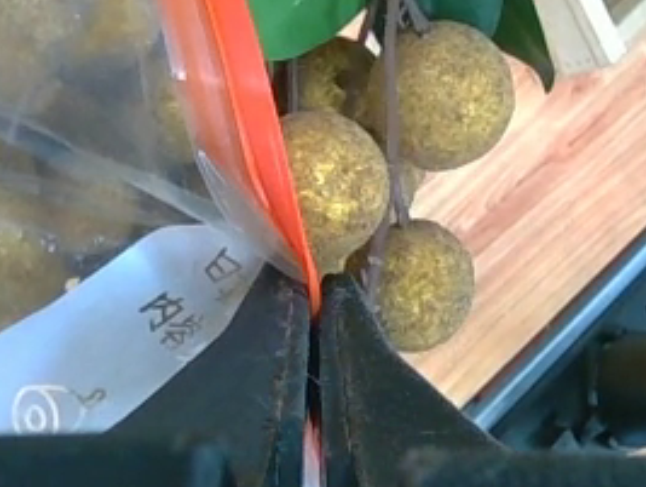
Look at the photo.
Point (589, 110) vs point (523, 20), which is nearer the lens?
point (523, 20)

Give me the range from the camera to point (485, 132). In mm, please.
172

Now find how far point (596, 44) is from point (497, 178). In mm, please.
87

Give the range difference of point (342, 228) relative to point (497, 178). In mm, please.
-367

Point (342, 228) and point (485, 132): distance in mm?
45

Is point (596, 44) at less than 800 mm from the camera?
yes

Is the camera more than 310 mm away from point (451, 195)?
yes

